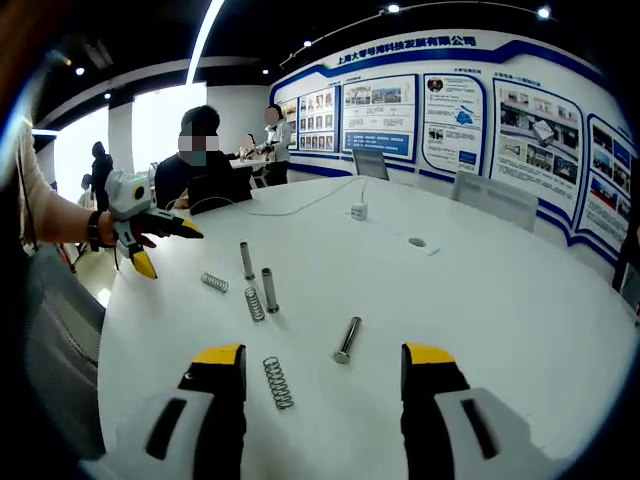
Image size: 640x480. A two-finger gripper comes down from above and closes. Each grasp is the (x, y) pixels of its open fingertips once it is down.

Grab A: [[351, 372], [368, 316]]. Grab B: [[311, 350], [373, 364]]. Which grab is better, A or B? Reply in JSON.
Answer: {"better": "B", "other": "slips"}

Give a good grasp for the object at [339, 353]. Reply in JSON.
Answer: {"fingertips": [[333, 370], [361, 313]]}

